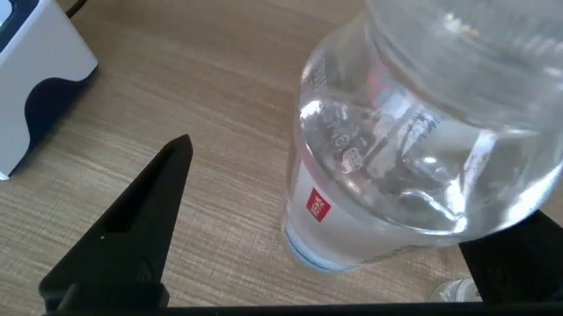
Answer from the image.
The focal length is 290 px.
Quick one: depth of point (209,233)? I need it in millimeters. Approximately 198mm.
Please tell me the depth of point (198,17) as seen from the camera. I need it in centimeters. Approximately 28.6cm.
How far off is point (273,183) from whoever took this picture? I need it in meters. I'd say 0.221m.
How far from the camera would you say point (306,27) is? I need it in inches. Its depth is about 11.8in.
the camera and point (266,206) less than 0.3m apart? yes
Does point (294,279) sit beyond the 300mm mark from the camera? no
